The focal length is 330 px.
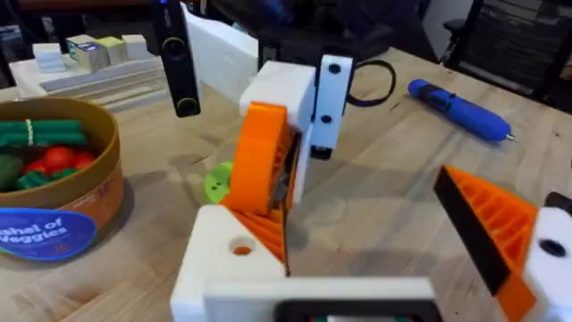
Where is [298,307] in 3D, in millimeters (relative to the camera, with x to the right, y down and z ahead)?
(4, 37, 85)

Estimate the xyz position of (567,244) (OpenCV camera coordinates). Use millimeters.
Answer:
(94, 27, 108)

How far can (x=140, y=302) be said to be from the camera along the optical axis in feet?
0.91

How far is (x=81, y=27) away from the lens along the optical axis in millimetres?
1293

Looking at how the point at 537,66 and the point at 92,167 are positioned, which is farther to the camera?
the point at 537,66

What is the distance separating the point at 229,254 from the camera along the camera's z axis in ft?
0.35

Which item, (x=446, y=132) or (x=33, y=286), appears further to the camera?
(x=446, y=132)

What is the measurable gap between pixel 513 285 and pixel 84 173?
0.27 m

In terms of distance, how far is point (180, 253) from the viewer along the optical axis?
318 millimetres

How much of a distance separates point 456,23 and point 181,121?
170.8 cm

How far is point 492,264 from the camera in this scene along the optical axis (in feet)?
0.40

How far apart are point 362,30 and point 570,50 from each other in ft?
5.06

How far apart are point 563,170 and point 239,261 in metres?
0.66

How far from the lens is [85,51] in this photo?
44.9cm

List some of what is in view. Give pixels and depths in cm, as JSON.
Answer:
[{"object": "screwdriver", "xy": [460, 110], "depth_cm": 59.6}]

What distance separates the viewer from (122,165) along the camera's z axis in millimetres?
401

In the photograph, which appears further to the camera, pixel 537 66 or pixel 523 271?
pixel 537 66

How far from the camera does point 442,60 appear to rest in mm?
1791
